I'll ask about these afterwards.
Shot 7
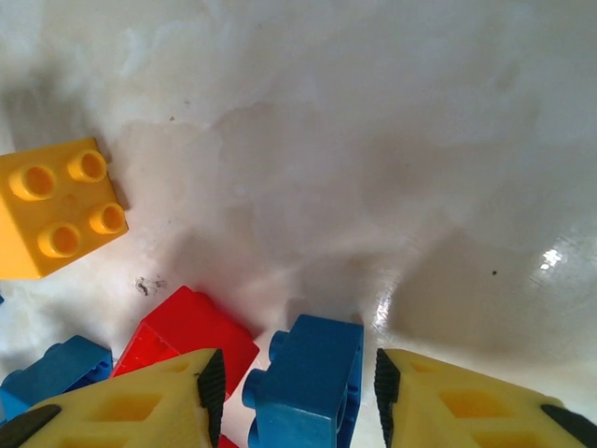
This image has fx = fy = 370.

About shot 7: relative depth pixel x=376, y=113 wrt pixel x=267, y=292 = -3.0 centimetres.
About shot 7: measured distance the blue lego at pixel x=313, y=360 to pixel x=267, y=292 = 2.7 centimetres.
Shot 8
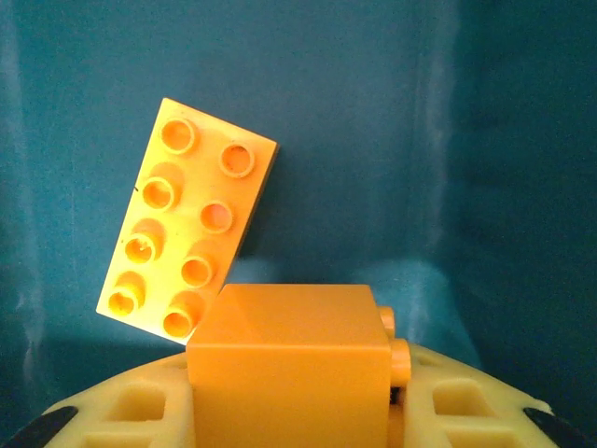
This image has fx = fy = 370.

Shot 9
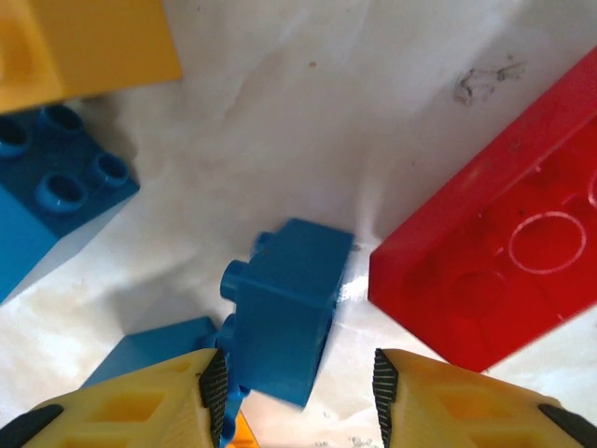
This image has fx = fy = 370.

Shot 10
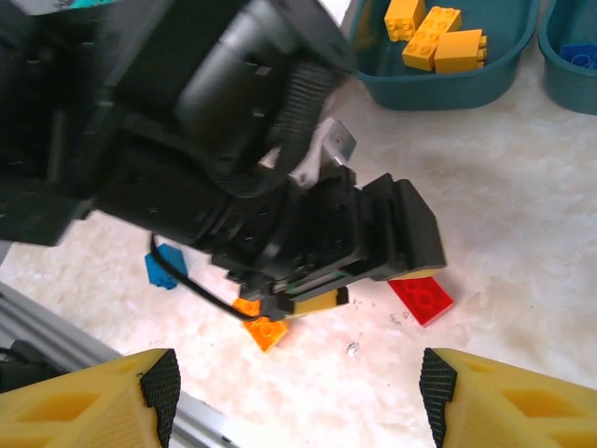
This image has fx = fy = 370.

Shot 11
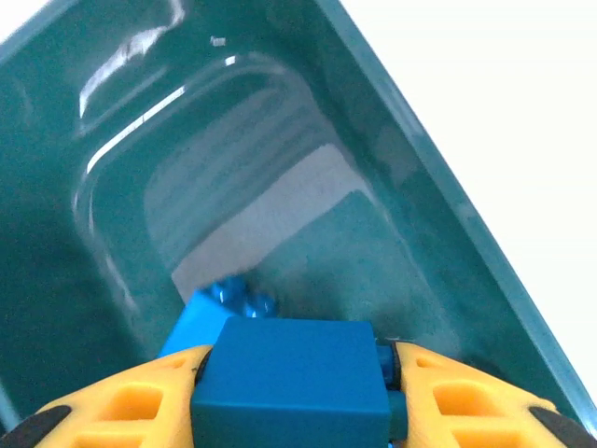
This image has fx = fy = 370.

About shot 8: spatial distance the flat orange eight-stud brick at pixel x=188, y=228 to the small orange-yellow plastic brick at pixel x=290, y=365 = 5.1 centimetres.
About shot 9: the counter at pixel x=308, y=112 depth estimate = 8.7 centimetres.
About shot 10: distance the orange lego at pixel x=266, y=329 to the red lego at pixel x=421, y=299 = 14.5 centimetres.
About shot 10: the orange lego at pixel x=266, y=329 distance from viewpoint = 34.7 centimetres.
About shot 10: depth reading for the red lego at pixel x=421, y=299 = 29.4 centimetres.
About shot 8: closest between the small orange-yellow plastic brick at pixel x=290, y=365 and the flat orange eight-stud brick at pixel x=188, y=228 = The small orange-yellow plastic brick.
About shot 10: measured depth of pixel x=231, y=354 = 37.7 centimetres.
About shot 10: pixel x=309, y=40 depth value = 10.5 centimetres.
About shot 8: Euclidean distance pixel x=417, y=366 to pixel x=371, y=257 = 4.8 centimetres.
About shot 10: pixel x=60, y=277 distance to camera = 54.7 centimetres.
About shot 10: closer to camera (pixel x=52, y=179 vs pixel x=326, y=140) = Pixel x=52, y=179.
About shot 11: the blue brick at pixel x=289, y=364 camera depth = 7.4 centimetres.
